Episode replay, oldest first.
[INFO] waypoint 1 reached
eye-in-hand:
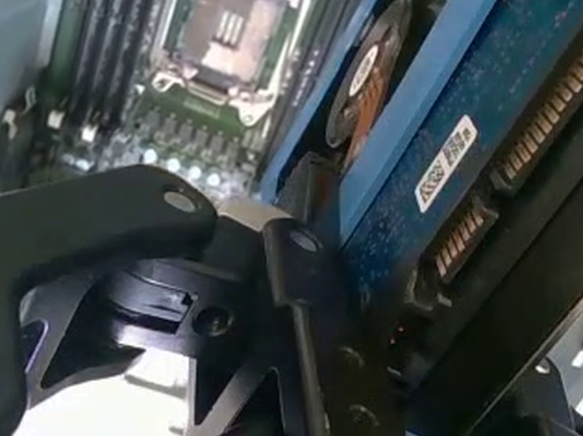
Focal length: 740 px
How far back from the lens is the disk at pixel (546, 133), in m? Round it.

~0.09 m

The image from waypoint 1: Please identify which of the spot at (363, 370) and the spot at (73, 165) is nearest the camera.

the spot at (363, 370)

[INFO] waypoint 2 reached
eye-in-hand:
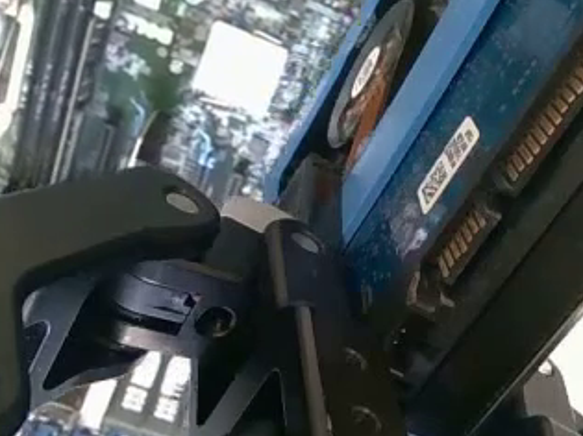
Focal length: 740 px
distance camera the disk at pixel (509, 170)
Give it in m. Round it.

~0.10 m

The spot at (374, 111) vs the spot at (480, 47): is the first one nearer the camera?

no

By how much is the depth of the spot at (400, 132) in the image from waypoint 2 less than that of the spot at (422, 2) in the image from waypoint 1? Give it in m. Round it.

0.03 m

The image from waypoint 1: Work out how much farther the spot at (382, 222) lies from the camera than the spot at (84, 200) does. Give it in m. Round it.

~0.02 m

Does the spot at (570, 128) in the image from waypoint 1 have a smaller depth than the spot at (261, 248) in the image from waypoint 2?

yes

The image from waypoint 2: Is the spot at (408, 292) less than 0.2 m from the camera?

yes

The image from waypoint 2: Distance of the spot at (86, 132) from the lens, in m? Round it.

~0.47 m

